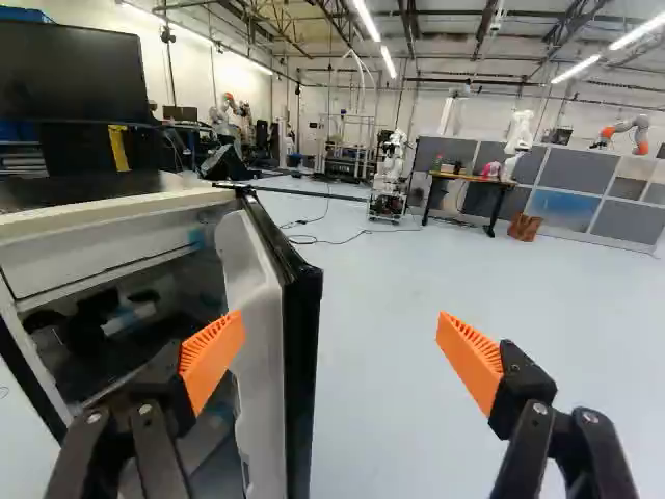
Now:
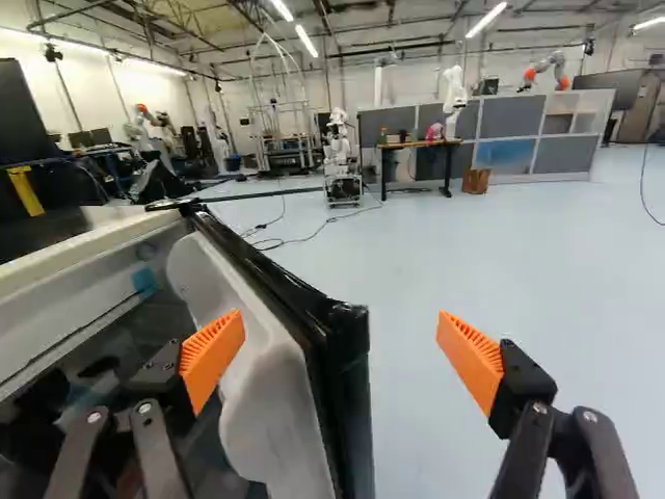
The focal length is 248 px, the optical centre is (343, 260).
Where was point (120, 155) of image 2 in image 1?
[200, 133]
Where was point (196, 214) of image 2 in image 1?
[246, 197]
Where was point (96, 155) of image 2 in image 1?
[181, 129]
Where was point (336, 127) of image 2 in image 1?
[392, 146]
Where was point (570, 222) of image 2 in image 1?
[615, 293]
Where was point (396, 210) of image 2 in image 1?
[433, 236]
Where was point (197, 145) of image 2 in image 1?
[267, 138]
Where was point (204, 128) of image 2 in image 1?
[276, 124]
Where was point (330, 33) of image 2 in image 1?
[413, 58]
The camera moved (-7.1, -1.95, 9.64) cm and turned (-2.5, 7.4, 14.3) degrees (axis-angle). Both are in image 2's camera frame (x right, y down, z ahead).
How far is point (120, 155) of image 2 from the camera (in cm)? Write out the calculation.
In image 1: (200, 133)
Lens distortion: small
Corrected for the turn = (200, 133) rotated by (2.5, -7.4, -14.3) degrees = (117, 154)
Disparity in x = 117 - 120 = -3 px, too small to triangulate
Depth: about 546.1 cm
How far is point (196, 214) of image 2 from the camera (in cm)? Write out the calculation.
In image 1: (246, 197)
Lens distortion: small
Corrected for the turn = (246, 197) rotated by (2.5, -7.4, -14.3) degrees = (191, 213)
Disparity in x = 191 - 196 = -5 px, too small to triangulate
Depth: about 43.8 cm
